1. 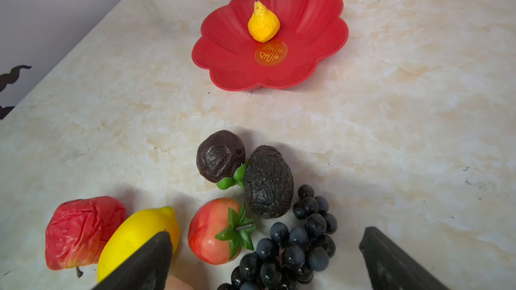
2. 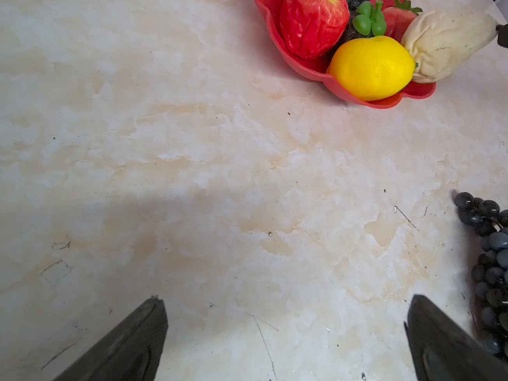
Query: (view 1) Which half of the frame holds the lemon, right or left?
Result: left
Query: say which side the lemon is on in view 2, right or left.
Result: right
